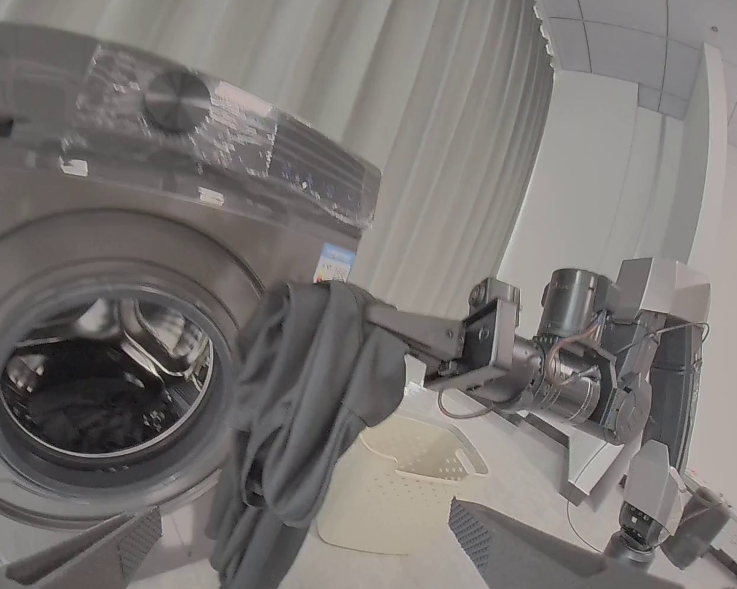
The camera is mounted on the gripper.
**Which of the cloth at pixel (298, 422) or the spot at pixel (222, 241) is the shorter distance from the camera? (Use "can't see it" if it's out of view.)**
The cloth at pixel (298, 422)

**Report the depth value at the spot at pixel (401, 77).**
About 99.0 cm

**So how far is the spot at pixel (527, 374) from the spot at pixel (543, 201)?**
About 262.6 cm

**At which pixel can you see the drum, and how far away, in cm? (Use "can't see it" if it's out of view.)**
(83, 390), 38.6 cm

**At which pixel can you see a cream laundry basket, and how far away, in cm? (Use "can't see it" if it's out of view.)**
(398, 475), 60.7 cm

